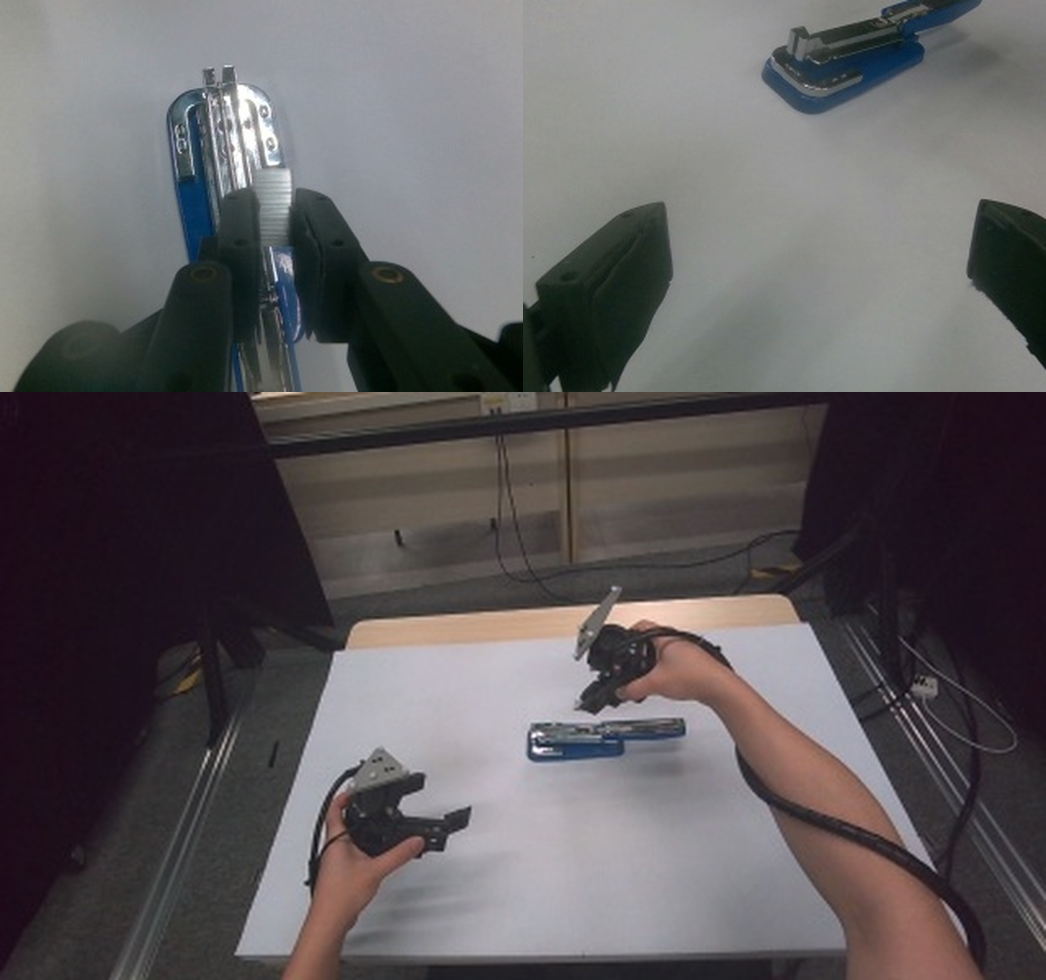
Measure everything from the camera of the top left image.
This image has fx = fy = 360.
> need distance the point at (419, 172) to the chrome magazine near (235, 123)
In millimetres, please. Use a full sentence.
The chrome magazine near (235, 123) lies at a distance from the point at (419, 172) of about 106 millimeters.
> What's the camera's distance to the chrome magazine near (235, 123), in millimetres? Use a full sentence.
The chrome magazine near (235, 123) appears at a camera distance of 168 millimeters.
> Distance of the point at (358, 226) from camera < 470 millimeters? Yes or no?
Yes
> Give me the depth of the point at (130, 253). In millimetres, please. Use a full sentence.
The estimated depth of the point at (130, 253) from the camera is 175 millimeters.
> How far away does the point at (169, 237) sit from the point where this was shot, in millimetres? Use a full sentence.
Along the camera's viewing axis, the point at (169, 237) is 179 millimeters out.
